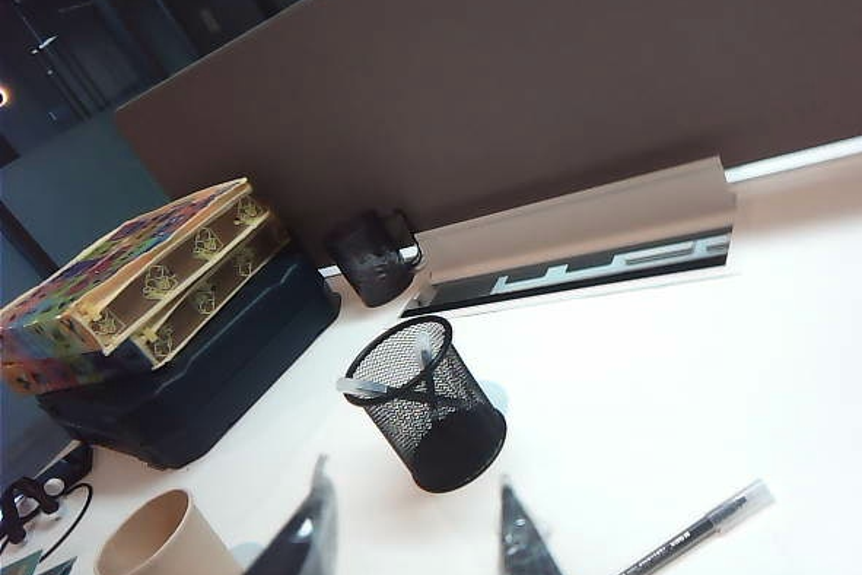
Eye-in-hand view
If the pen container located at (432, 412) were picked up and set down at the beige paper cup, it would have traveled across the image to the left.
The answer for where the pen container located at (432, 412) is vertically in the image relative to the beige paper cup is up.
